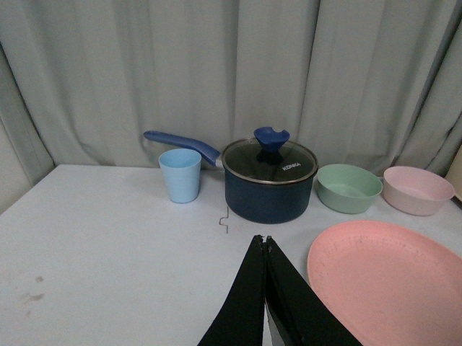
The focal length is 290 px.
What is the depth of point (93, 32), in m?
0.471
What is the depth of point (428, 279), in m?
0.396
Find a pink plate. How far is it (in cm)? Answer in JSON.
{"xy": [387, 280], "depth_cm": 39.4}
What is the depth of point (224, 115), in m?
0.559
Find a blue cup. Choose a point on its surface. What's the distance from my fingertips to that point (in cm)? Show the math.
Where the fingertips would meet: pixel (256, 238), depth ≈ 10.2 cm
Blue cup: pixel (186, 191), depth ≈ 52.9 cm
Forward = object depth − fingertip depth = 52.9 − 10.2 = 42.7 cm
Right of the fingertips ≈ -9.0 cm
Down from the fingertips ≈ 0.4 cm
Distance = √(forward² + right² + down²) = √(42.7² + (-9.0)² + 0.4²) = 43.6 cm
